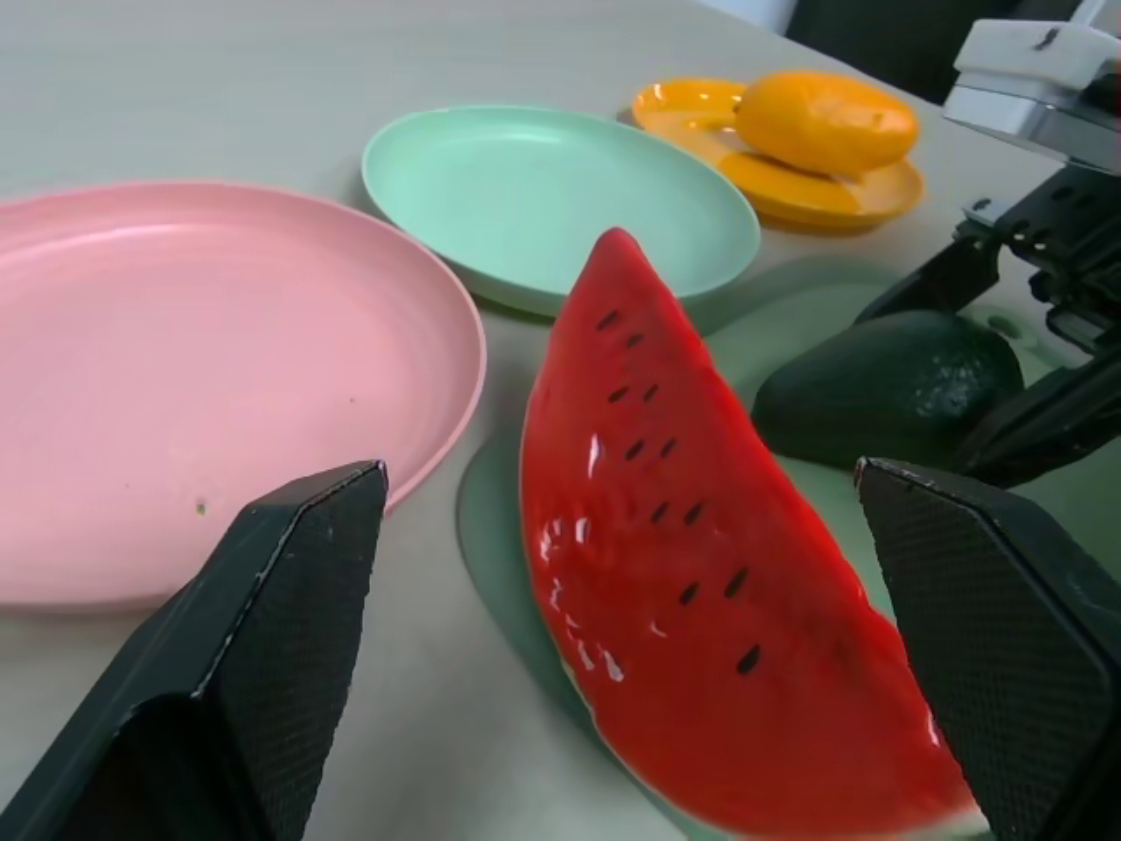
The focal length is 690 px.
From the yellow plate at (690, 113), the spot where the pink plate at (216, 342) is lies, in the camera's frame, 20.8 centimetres to the left, 18.6 centimetres down and 23.6 centimetres back.
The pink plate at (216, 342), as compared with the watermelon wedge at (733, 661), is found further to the left in the image.
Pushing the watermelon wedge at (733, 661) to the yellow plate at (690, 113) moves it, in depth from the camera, farther
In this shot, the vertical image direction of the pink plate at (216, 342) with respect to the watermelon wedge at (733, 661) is up.
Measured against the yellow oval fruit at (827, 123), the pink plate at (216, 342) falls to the left in the image.
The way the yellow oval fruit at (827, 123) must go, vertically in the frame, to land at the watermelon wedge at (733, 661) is down.
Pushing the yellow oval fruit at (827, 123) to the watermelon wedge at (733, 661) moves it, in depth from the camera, closer
